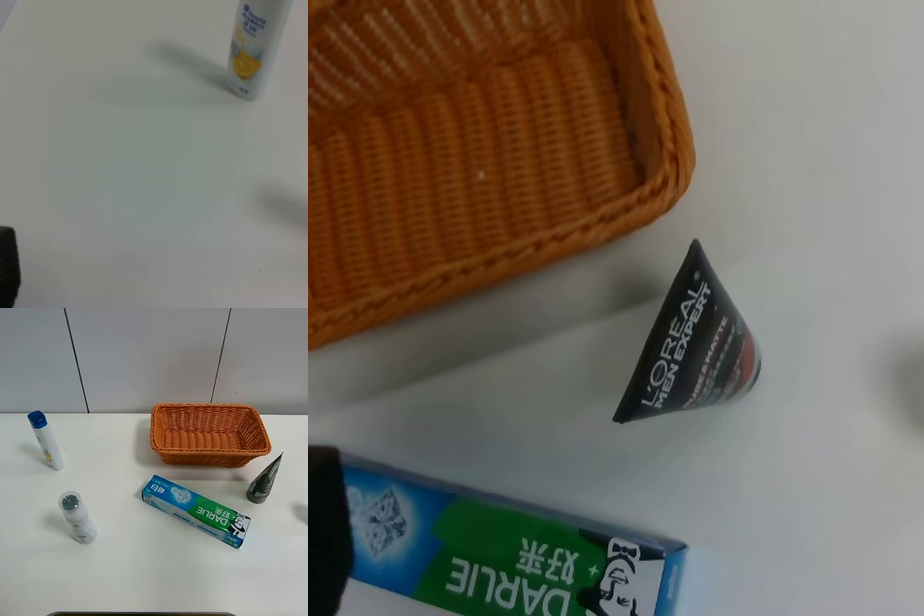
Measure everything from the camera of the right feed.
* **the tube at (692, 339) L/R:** Right.
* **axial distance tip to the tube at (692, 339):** 0.19 m.
